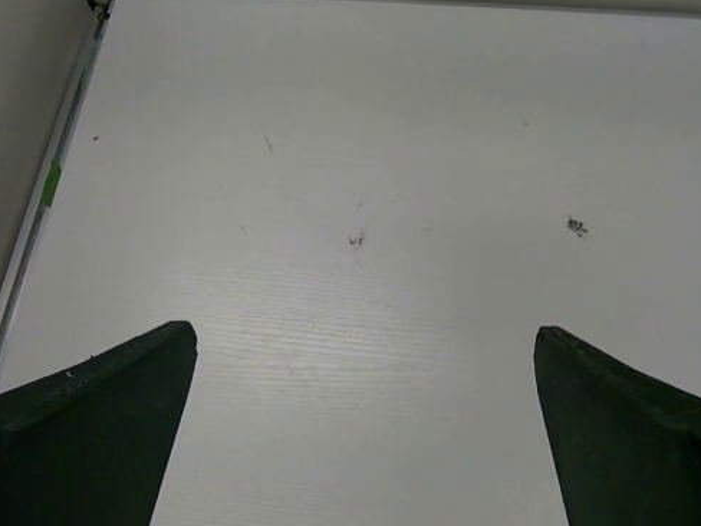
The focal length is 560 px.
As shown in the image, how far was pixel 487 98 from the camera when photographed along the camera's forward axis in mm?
555

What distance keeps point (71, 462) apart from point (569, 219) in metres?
0.478

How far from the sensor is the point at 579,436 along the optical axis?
11.2cm

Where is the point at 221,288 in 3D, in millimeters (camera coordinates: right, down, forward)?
(-110, 22, 491)

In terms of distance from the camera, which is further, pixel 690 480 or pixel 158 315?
pixel 158 315

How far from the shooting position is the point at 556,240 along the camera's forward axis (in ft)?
1.610

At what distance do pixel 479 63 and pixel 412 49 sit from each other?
0.231 feet

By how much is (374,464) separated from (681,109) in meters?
0.451

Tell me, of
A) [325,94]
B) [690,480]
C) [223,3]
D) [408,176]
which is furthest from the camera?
[223,3]

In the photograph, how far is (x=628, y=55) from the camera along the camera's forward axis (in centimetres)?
56.8

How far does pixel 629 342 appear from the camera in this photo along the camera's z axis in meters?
0.451

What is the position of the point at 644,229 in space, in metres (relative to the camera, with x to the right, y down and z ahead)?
(0.265, -0.031, 0.490)

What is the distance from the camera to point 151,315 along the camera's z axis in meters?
0.485

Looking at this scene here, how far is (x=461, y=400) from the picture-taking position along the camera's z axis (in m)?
0.442

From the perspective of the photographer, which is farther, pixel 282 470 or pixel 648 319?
pixel 648 319

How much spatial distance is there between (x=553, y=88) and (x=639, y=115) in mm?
88

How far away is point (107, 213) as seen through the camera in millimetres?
527

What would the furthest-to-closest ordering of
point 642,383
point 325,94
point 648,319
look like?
point 325,94, point 648,319, point 642,383

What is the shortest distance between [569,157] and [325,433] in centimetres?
33.7

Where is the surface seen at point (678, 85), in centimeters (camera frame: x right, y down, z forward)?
(33.3, -18.0, 55.0)

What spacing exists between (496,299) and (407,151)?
0.166m

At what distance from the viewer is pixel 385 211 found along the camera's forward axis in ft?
1.677

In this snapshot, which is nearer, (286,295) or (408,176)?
(286,295)
